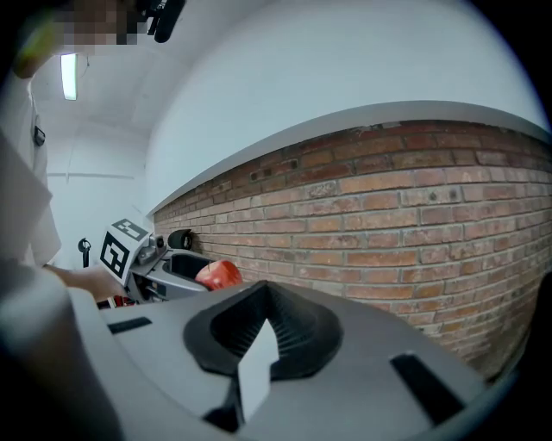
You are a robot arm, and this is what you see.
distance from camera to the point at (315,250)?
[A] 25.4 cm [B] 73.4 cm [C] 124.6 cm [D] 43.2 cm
[D] 43.2 cm
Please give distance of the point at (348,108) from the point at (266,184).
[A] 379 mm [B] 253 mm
[A] 379 mm
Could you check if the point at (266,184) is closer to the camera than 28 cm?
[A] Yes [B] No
[B] No
